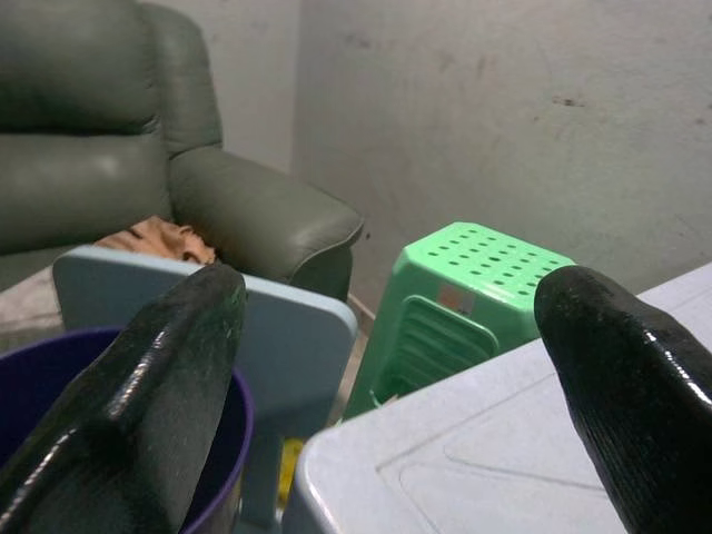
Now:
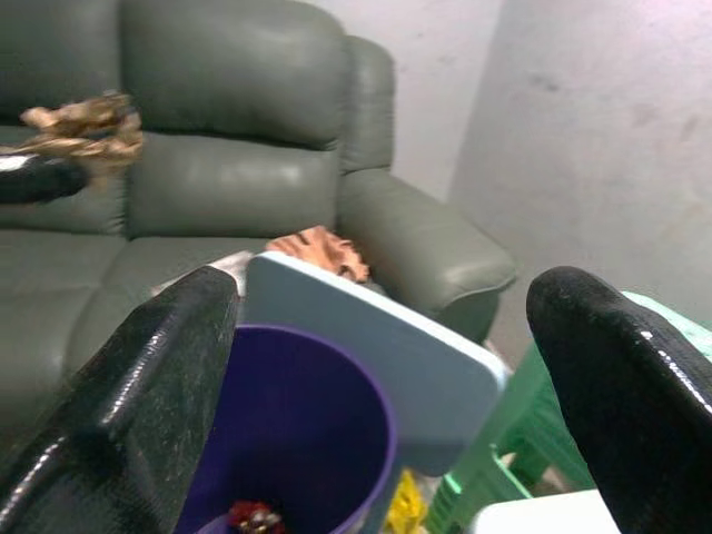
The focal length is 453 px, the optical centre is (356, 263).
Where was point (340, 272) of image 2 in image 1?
[183, 259]
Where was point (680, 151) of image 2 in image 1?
[478, 90]
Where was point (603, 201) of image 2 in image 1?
[427, 146]
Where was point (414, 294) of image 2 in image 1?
[264, 264]
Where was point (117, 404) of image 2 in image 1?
on the gripper
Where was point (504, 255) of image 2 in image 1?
[346, 210]
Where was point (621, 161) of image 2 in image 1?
[434, 106]
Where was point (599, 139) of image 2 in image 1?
[412, 88]
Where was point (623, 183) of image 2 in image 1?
[440, 125]
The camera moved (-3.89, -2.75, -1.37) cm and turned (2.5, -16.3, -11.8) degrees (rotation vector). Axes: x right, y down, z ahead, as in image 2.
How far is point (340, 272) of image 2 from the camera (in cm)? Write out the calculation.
Same point in image 1: (183, 259)
Lens distortion: small
Corrected for the turn = (183, 259) rotated by (-2.5, 16.3, 11.8) degrees = (321, 258)
Disparity in x = 321 - 340 = -19 px
Pixels from centre = 321 - 356 = -35 px
Depth = (focal length × move right - pixels from centre × move ahead) / disparity = (453 × (-3.89) - (-35) × (-1.37)) / (-19) = (-1762.17 - 47.95) / (-19) = -1810.12 / (-19) = 95.3 cm
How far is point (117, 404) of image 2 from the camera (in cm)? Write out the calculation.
Same point in image 1: it moves with the camera, so can't triangulate
Depth by eye ≈ 5.6 cm
